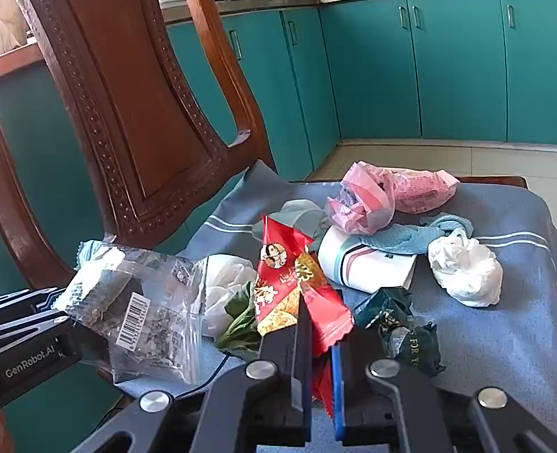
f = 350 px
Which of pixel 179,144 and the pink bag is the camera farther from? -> pixel 179,144
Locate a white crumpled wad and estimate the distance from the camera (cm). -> 465,271, 25.1 cm
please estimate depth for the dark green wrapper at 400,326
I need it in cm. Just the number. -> 21.9
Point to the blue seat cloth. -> 498,332
